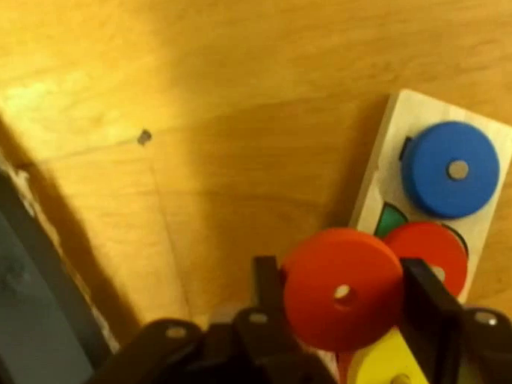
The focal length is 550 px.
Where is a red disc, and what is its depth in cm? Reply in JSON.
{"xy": [428, 244], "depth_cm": 20.8}
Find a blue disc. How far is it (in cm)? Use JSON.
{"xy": [452, 170], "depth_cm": 20.7}
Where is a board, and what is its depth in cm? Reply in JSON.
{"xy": [496, 134], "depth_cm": 21.9}
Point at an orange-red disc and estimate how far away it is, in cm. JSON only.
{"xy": [321, 314], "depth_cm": 16.0}
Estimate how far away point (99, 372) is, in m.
0.105
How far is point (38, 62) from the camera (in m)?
0.212
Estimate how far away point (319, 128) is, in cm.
22.6
